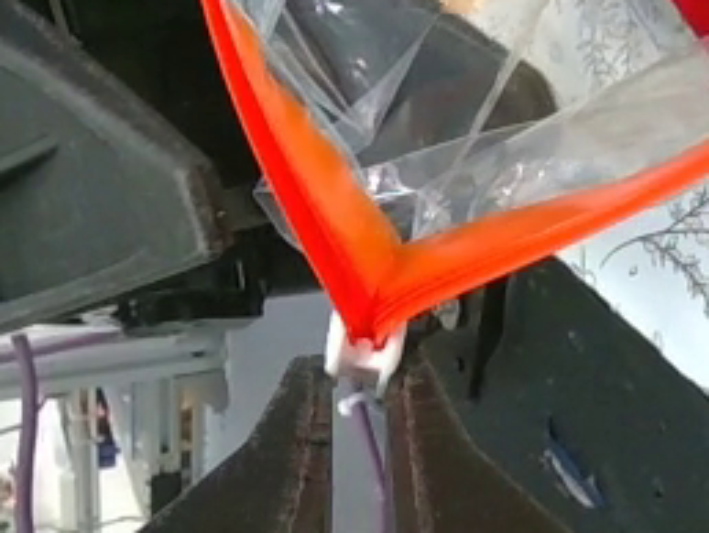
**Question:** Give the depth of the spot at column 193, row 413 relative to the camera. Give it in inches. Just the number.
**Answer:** 36.1

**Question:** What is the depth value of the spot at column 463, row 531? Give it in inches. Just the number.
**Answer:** 3.4

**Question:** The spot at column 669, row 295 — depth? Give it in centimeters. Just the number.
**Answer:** 29.9

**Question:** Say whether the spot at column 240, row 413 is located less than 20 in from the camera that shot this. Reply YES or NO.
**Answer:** NO

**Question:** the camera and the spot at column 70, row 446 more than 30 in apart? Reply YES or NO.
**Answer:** YES

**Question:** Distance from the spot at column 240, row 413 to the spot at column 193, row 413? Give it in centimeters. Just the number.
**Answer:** 15.4

